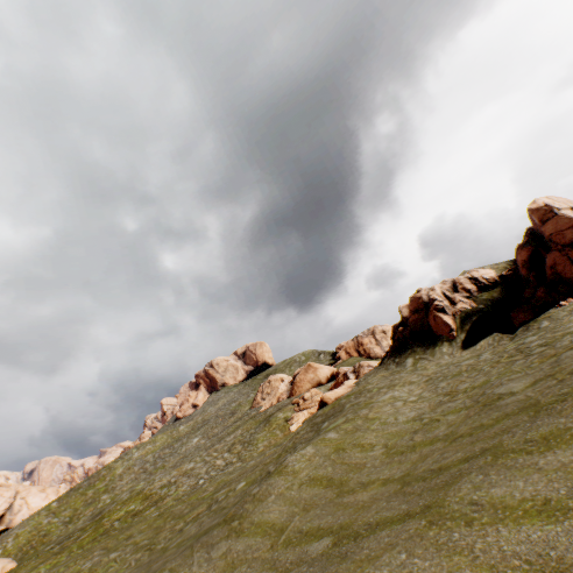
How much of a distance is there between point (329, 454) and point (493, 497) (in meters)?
10.9

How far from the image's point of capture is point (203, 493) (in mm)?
31611

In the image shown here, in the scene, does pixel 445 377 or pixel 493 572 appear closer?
pixel 493 572

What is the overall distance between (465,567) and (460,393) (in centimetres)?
1548

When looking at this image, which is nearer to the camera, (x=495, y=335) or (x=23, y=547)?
(x=495, y=335)

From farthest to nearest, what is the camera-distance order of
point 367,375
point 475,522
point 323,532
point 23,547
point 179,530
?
point 23,547 > point 367,375 > point 179,530 > point 323,532 > point 475,522

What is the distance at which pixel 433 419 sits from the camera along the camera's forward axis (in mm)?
17435

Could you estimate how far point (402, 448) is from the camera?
600 inches

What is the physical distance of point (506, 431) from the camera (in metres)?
10.9

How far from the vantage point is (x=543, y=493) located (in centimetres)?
673

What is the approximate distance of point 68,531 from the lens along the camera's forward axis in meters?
52.4

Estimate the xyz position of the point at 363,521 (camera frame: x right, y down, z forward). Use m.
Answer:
(1.98, 6.15, 9.45)

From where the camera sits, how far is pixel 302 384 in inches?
2643

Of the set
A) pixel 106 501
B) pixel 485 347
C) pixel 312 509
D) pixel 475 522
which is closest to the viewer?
pixel 475 522

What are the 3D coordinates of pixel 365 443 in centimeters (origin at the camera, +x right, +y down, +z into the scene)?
(362, 747, 1736)

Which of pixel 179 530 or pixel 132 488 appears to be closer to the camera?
pixel 179 530

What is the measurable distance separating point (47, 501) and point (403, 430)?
8700 centimetres

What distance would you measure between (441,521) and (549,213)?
27593mm

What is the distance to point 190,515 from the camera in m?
25.1

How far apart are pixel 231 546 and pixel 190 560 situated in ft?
5.36

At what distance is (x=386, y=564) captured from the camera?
20.0 feet

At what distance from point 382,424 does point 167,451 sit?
68733 millimetres

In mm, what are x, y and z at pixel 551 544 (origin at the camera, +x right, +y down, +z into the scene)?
(3740, 3708, 5378)
